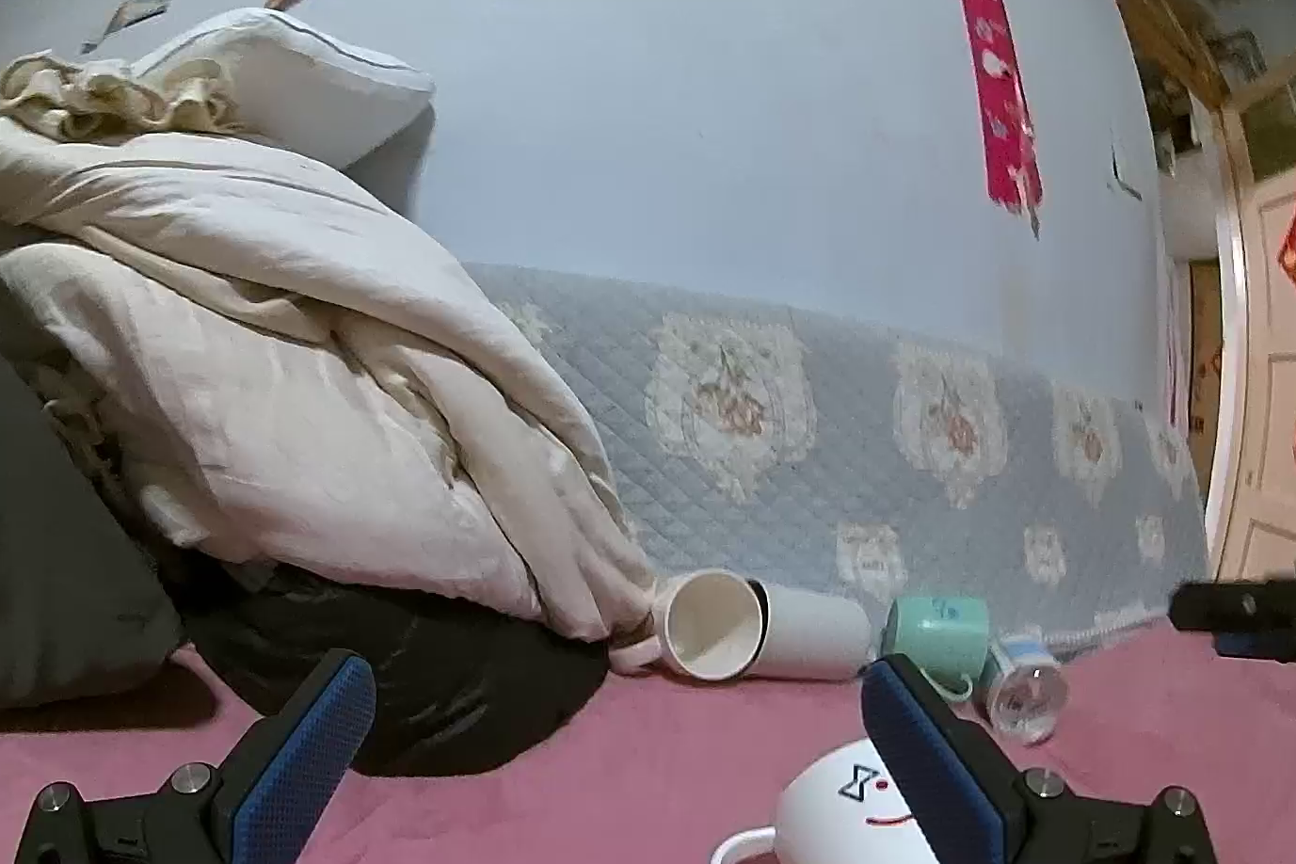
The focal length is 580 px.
between the dark garment at (472, 684) and the green mug at (943, 633) which is further from camera
green mug

how wide would u say the white cup at (718, 625) is
Give it in centimetres. Digits only.
7.3

Tell me how far into the scene the white cup at (718, 625) sits, measured from the camera. Give it in centimetres. Digits only.
42.9

